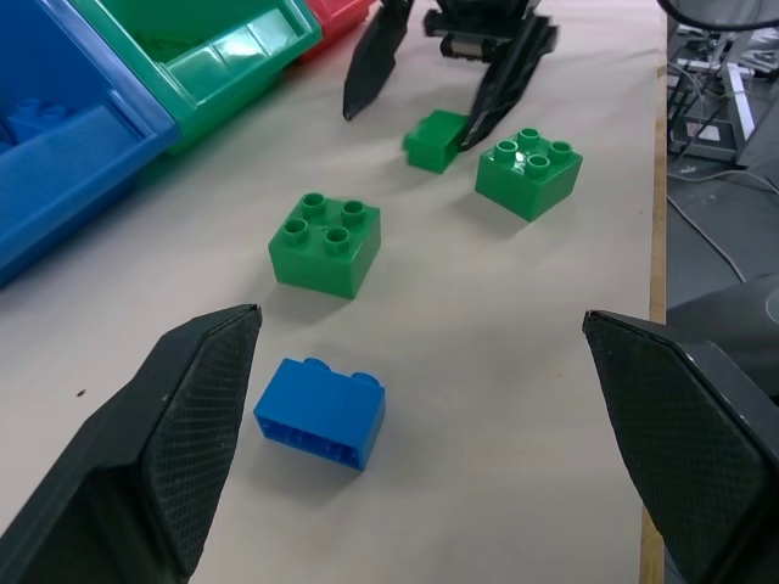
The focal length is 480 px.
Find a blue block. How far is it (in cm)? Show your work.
Position in the image: (321, 413)
Edge pixels: (305, 451), (333, 371)
Size in the image = sqrt((333 - 305)^2 + (451 - 371)^2) = 85 px
Actual size: about 2.3 cm
Distance from the camera = focal length * actual size / size in the image = 480 * 2.3 / 85 = 13.0 cm
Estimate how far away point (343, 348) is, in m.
0.160
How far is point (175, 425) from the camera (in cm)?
6.3
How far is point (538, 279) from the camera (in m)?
0.179
